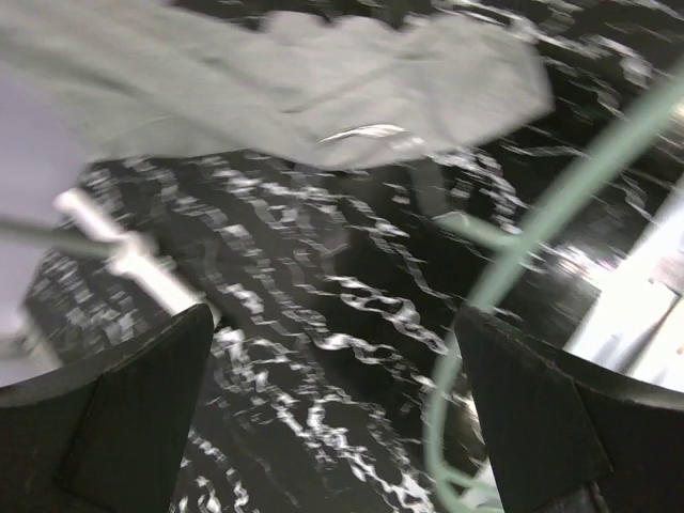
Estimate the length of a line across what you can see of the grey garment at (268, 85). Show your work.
True size ≈ 41.4 cm
Opposite edges: (26, 74), (551, 99)
Size in the image = √((551 − 26)² + (99 − 74)²) = 526 px
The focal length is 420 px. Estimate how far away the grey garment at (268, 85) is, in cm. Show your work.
Distance = focal length × true size ÷ size in the image = 420 × 41.4 ÷ 526 = 33.1 cm
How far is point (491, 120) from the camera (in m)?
0.38
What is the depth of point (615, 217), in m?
0.33
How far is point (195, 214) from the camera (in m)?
0.54
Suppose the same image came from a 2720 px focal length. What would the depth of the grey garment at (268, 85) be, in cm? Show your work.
Distance = focal length × true size ÷ size in the image = 2720 × 41.4 ÷ 526 = 214.1 cm
